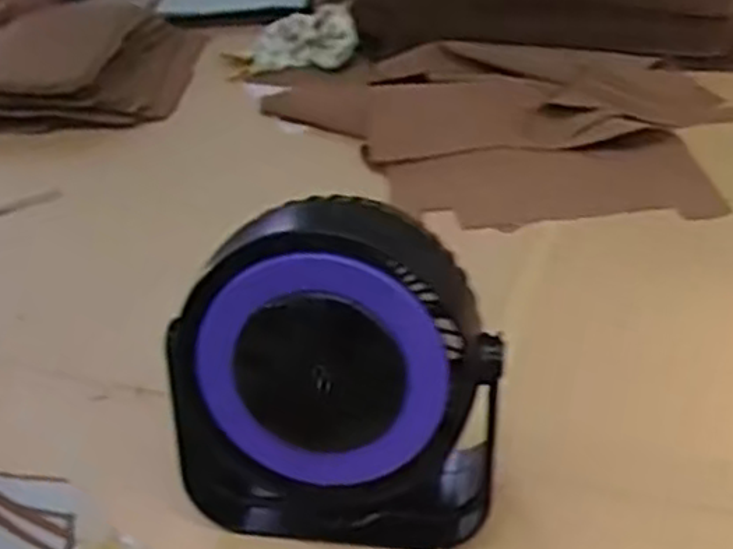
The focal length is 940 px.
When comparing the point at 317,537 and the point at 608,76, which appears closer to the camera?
the point at 317,537

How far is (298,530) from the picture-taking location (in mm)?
463

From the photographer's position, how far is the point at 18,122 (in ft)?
2.898

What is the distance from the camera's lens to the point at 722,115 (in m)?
0.822

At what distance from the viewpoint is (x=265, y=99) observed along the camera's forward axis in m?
0.913

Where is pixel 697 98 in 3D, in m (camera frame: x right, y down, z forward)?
(0.287, -0.152, 0.852)

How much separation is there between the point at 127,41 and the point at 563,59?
45.0 cm

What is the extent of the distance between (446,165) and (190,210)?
233 millimetres

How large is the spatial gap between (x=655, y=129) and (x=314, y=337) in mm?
454

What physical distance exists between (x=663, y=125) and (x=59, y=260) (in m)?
0.525

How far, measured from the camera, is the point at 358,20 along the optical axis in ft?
3.192

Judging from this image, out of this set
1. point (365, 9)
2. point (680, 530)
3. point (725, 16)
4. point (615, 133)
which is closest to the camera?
point (680, 530)

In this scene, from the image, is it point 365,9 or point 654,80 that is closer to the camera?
point 654,80

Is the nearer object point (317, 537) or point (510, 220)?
point (317, 537)

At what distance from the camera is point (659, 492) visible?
48.3 cm

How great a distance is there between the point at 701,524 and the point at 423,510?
13.6 cm

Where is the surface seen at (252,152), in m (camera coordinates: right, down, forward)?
(-0.107, -0.113, 0.878)

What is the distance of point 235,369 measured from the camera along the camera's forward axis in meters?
0.416

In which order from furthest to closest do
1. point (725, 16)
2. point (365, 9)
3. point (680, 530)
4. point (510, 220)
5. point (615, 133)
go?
point (365, 9), point (725, 16), point (615, 133), point (510, 220), point (680, 530)

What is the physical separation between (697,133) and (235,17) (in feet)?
1.919

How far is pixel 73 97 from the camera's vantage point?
0.920 metres

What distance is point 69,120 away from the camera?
2.920 feet

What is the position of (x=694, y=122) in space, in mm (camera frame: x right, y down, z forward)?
(268, -124, 800)
